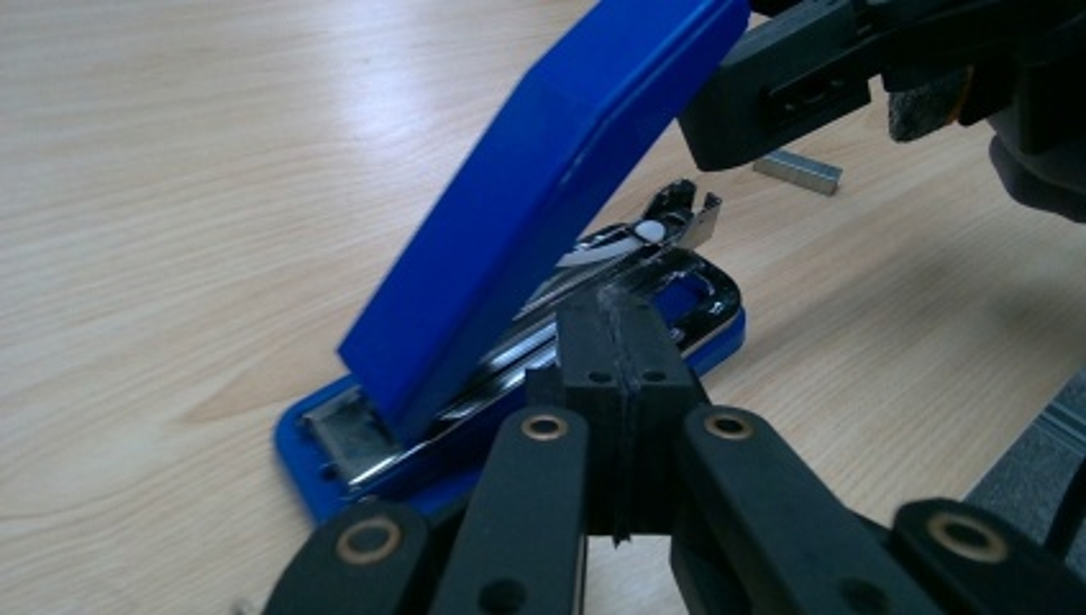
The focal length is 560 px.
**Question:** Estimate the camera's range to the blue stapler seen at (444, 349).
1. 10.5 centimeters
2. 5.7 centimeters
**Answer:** 1

